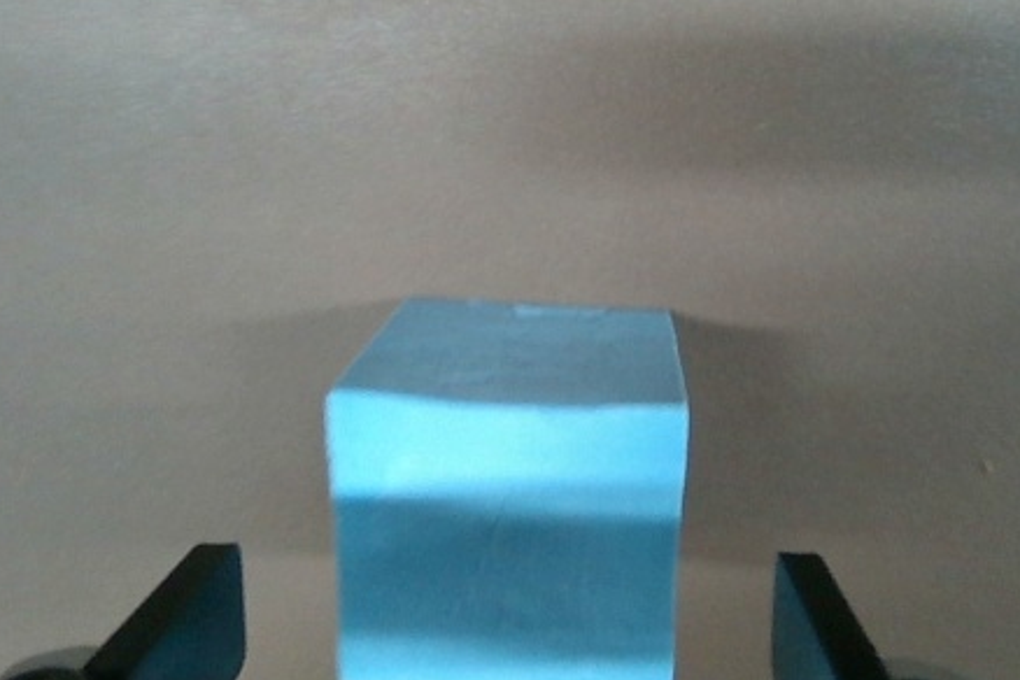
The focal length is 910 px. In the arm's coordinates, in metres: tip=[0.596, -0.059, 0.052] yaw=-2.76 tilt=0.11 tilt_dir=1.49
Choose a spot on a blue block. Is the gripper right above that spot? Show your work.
Blue block: at (511, 499)
Spot straight below the gripper: (509, 605)
Error right in the picture ≈ 0.002 m
Error up in the picture ≈ 0.027 m
Picture right, in the arm's axes = (cos(yaw), sin(yaw)) = (cos(-2.76), sin(-2.76)) = (-0.928, -0.372)
Picture up, in the arm's axes = (-sin(yaw), cos(yaw)) = (0.372, -0.928)
Move = error right × picture right + error up × picture up = 0.002 × (-0.928, -0.372) + 0.027 × (0.372, -0.928) = (0.008, -0.026) m
New position = tip + move = (0.596, -0.059) + (0.008, -0.026) = (0.604, -0.085) m
Distance to move = √(0.008² + (-0.026)²) = 0.027 m
Lined up (within 0.02 m)? 0.027 ≥ 0.02, so no
